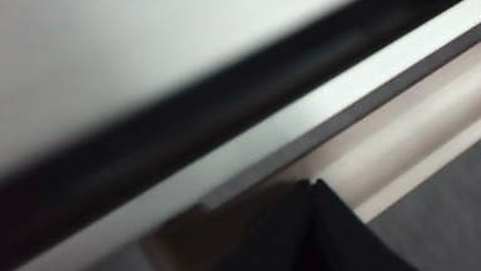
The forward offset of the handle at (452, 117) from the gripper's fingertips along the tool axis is 2.8 cm.
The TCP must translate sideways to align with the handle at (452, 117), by 3.6 cm right.
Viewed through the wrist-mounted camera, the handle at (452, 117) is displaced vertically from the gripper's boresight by 1.2 cm up.
